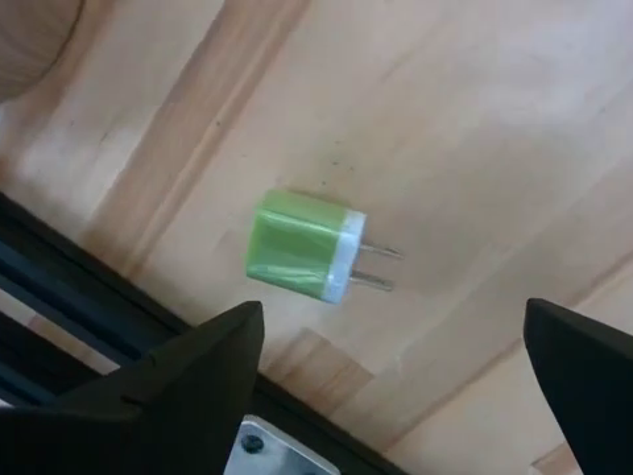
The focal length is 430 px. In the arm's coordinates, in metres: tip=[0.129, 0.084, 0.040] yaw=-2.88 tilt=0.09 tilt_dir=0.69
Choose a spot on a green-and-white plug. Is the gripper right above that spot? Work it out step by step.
Green-and-white plug: at (306, 247)
Where the gripper would land: (395, 237)
Offset right in the picture ≈ -0.028 m
Offset up in the picture ≈ 0.007 m (measured in the arm's xy plane; from this camera angle, the point appears below the landing spot)
Picture right, in the arm's axes = (cos(yaw), sin(yaw)) = (cos(-2.88), sin(-2.88)) = (-0.966, -0.259)
Picture up, in the arm's axes = (-sin(yaw), cos(yaw)) = (0.259, -0.966)
Move = offset right × picture right + offset up × picture up = -0.028 × (-0.966, -0.259) + 0.007 × (0.259, -0.966) = (0.029, 0.000) m
Target = tip + move = (0.129, 0.084) + (0.029, 0.000) = (0.158, 0.084) m
Length of the move = √(0.029² + 0.000²) = 0.029 m
Lined up (within 0.02 m)? 0.029 ≥ 0.02, so no
